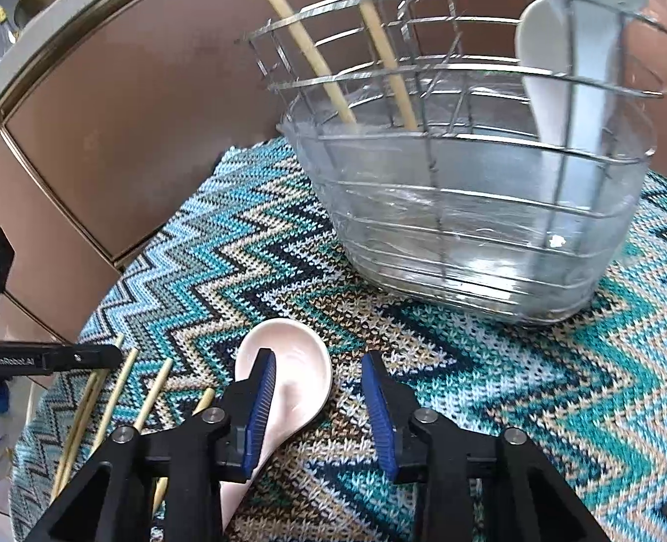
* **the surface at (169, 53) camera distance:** 24.8 centimeters
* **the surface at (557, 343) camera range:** 10.8 centimeters
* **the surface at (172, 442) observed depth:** 6.0 centimeters
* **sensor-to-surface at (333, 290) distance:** 16.7 centimeters
